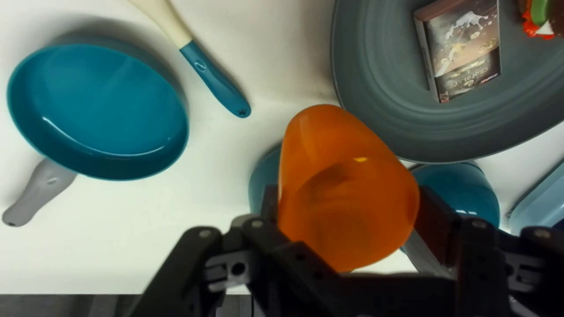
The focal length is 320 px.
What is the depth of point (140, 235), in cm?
34.8
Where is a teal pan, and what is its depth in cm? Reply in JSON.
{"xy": [96, 105], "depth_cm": 24.1}
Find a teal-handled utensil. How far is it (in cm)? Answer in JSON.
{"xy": [216, 79], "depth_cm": 23.4}
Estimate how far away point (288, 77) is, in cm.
25.2
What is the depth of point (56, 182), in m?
0.26
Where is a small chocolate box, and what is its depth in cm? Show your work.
Pixel: (463, 53)
Opposite edges: (424, 55), (499, 38)
Apparent size = sqrt((499 - 424)^2 + (55 - 38)^2) = 77 px
Actual size: about 5.3 cm
Depth = focal length * actual size / apparent size = 320 * 5.3 / 77 = 22.0 cm
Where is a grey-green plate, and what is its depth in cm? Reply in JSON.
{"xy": [374, 105], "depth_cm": 26.5}
